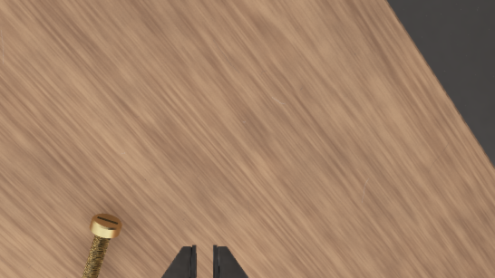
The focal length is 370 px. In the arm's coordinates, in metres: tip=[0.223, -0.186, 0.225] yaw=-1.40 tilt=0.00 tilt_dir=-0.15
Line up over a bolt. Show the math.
Bolt: at (104, 233)
Going straight down, the gripper lands at: (204, 161)
Error right in the picture: about -0.073 m
Error up in the picture: about -0.047 m
Picture right, in the arm's axes = (cos(yaw), sin(yaw)) = (cos(-1.40), sin(-1.40)) = (0.170, -0.985)
Picture up, in the arm's axes = (-sin(yaw), cos(yaw)) = (0.985, 0.170)
Move = error right * picture right + error up * picture up = -0.073 * (0.170, -0.985) + (-0.047) * (0.985, 0.170) = (-0.059, 0.064) m
Target = tip + move = (0.223, -0.186) + (-0.059, 0.064) = (0.164, -0.122) m
Distance to move = sqrt((-0.059)^2 + 0.064^2) = 0.087 m
Lined up before moving (within 0.02 m)? 0.087 >= 0.02, so no
